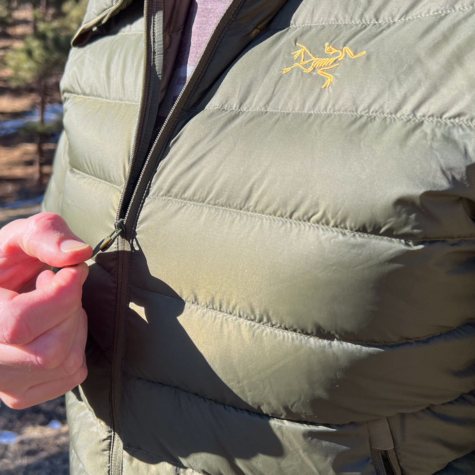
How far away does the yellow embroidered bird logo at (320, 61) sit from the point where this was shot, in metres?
~0.458m
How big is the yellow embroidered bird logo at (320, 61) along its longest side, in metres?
~0.056m
